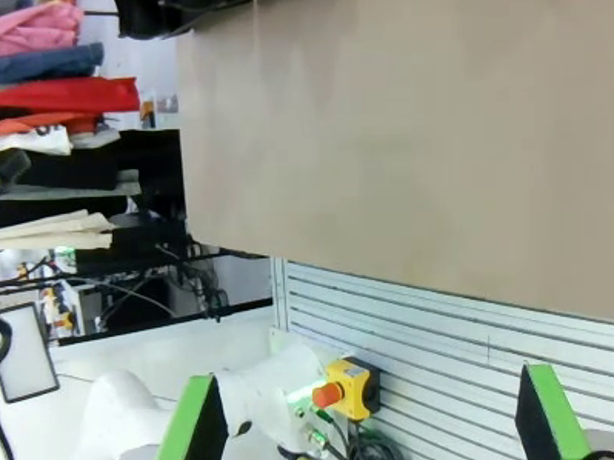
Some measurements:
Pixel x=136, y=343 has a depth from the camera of 130.2 centimetres.
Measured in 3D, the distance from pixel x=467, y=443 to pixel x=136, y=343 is 85.9 centimetres.
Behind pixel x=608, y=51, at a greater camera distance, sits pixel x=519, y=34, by 6.5 centimetres.
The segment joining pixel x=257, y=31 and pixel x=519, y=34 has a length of 44.4 centimetres.
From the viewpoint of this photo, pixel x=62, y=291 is 326.9 centimetres away.
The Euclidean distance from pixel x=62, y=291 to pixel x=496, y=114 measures 331.1 centimetres.
